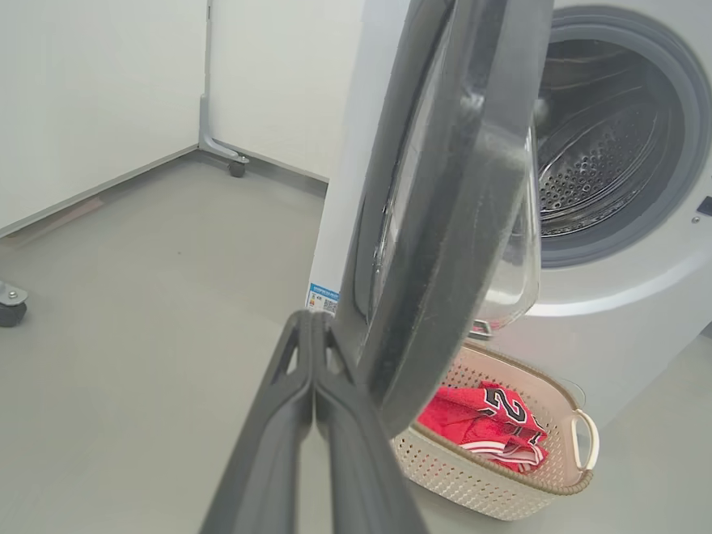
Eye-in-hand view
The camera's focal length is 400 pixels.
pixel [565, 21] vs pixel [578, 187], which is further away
pixel [578, 187]

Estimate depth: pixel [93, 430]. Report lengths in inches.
19.5 inches

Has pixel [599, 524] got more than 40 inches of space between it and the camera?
nope

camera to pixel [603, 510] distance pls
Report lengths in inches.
28.5 inches

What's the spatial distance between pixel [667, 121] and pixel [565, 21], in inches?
7.4 inches

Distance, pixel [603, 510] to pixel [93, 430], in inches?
33.8 inches

